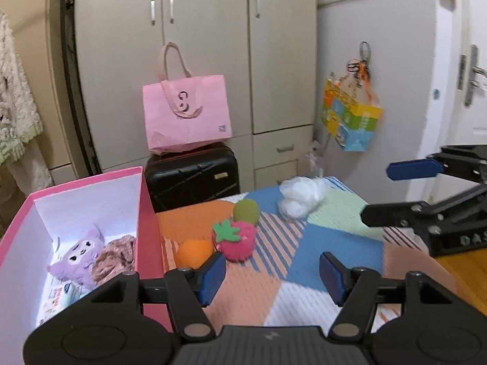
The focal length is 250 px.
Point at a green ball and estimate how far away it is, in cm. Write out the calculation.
Position in the image: (247, 209)
Opposite edges: (233, 208), (259, 214)
Span in the image = √((259 - 233)² + (214 - 208)²) = 27 px
True span ≈ 3.9 cm
Depth = focal length × true span / span in the image = 250 × 3.9 / 27 = 36.1 cm
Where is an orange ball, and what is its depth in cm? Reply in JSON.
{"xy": [194, 251], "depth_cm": 29.2}
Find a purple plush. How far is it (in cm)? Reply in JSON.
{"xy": [77, 256], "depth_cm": 25.7}
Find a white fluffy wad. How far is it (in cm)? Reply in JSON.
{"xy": [301, 195], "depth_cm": 37.1}
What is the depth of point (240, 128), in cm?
109.8
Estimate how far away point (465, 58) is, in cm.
54.3
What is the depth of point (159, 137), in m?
0.818
